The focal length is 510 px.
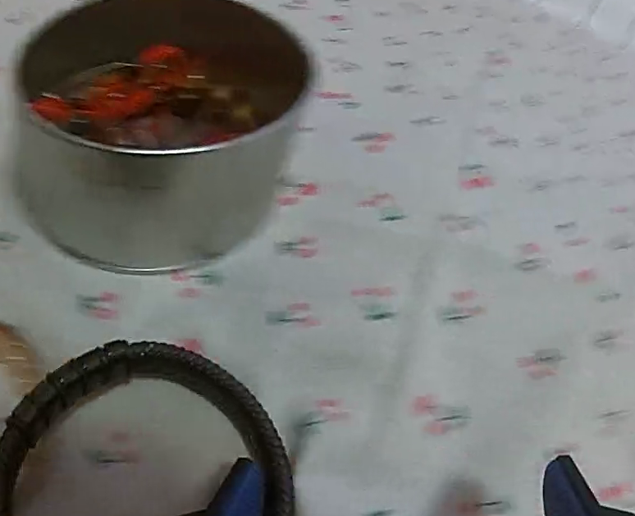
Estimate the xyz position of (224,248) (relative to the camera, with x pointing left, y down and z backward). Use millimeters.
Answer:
(30, -4, -160)

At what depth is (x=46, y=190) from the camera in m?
0.134

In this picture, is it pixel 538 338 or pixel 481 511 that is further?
pixel 538 338

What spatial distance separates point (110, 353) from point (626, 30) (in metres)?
0.628

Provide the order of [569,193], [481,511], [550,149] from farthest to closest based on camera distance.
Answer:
[550,149]
[569,193]
[481,511]

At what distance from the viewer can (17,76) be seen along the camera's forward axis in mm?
123

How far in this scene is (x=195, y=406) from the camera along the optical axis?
12.6 centimetres

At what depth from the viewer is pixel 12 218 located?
0.485 ft

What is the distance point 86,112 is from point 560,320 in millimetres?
180

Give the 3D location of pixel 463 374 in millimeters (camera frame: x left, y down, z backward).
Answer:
(-45, 36, -150)

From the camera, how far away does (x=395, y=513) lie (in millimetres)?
120

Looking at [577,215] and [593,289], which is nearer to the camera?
[593,289]

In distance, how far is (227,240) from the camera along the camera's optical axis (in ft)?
0.523

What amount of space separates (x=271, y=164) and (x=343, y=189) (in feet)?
0.140

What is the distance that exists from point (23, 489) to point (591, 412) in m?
0.179

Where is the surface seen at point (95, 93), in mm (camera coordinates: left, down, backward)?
(76, -57, -154)

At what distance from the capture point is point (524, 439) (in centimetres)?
14.1

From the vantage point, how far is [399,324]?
154mm

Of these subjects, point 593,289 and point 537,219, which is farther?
point 537,219

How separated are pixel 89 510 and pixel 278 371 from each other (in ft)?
0.210

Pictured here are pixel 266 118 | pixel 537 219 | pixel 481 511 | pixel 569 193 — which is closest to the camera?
pixel 481 511

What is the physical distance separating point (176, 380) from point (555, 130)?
0.249 metres

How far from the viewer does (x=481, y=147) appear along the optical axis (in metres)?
0.229
